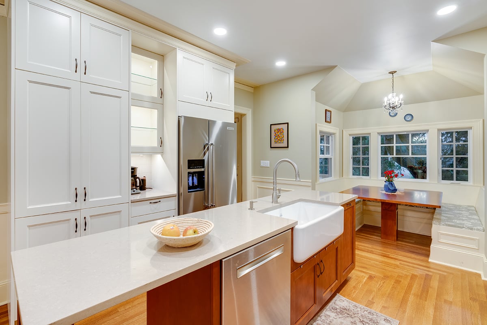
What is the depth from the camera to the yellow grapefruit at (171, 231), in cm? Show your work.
Edge pixels: (161, 232), (180, 232)
Real size parallel to the image plane: about 8.5 cm
Size in the image = 180 - 161 = 19 px
Focal length: about 240 px
Distance from the camera = focal length * real size / size in the image = 240 * 8.5 / 19 = 107.4 cm
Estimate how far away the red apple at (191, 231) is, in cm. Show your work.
Edge pixels: (182, 234), (198, 232)
Real size parallel to the image plane: about 7.5 cm
Size in the image = sqrt((198 - 182)^2 + (234 - 232)^2) = 16 px
Distance from the camera = focal length * real size / size in the image = 240 * 7.5 / 16 = 112.5 cm
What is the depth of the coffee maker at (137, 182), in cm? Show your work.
Edge pixels: (136, 167), (136, 194)
Real size parallel to the image plane: about 30.8 cm
Size in the image = 194 - 167 = 27 px
Distance from the camera = focal length * real size / size in the image = 240 * 30.8 / 27 = 273.8 cm
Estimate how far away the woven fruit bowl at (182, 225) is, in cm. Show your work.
Edge pixels: (150, 229), (212, 229)
Real size parallel to the image plane: about 29.9 cm
Size in the image = 212 - 150 = 62 px
Distance from the camera = focal length * real size / size in the image = 240 * 29.9 / 62 = 115.7 cm
